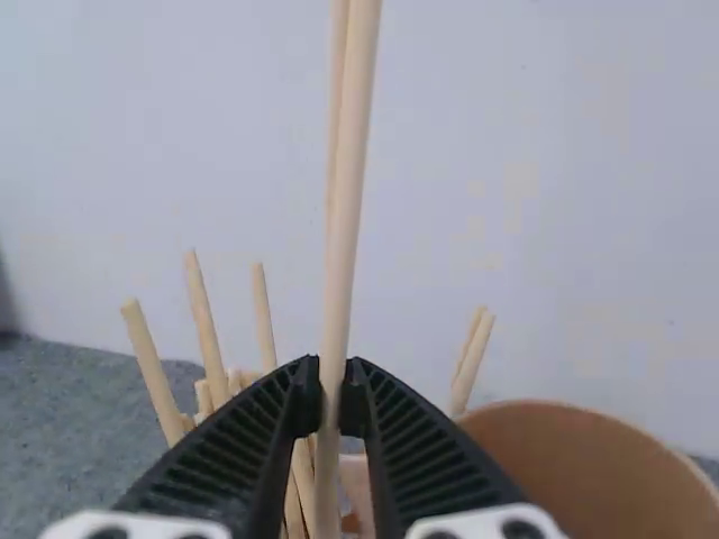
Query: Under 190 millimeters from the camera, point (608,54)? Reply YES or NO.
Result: NO
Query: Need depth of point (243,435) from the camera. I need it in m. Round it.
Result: It's roughly 0.09 meters from the lens.
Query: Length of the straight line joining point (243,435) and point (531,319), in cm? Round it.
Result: It's about 34 centimeters.
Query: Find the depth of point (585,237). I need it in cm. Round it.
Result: Around 36 centimeters.
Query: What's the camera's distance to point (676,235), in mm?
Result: 341 millimeters, roughly.
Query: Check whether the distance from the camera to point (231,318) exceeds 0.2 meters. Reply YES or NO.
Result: YES
